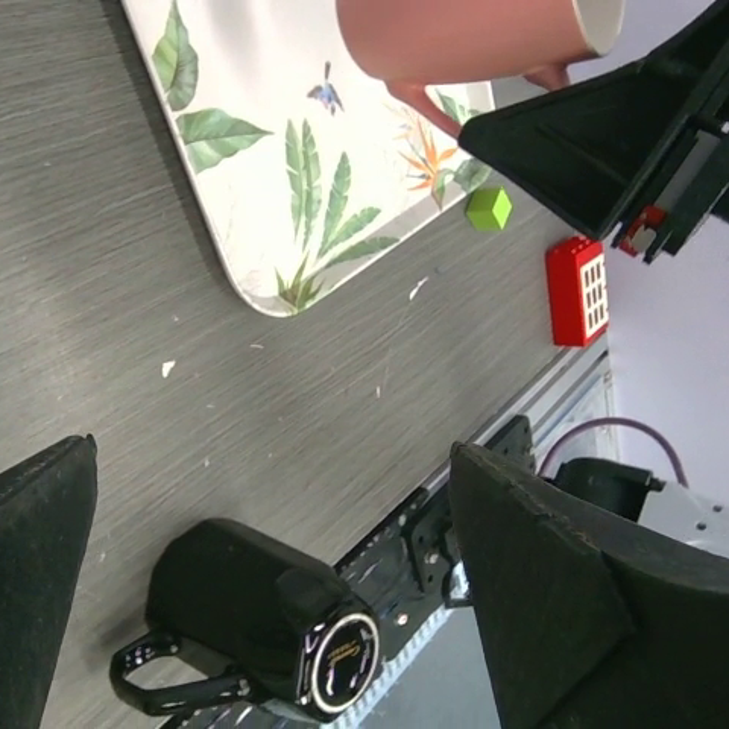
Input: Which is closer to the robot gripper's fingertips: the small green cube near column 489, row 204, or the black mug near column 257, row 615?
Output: black mug
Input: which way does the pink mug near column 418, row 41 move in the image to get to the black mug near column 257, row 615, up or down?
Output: down
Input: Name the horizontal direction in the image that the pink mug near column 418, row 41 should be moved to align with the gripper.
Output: left
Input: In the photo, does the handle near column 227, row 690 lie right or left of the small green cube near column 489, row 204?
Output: left
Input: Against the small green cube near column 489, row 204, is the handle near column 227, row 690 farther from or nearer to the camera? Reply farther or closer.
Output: closer
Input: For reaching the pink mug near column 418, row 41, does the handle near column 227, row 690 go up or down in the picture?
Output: up
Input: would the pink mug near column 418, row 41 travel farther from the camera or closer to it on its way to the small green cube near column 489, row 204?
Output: farther
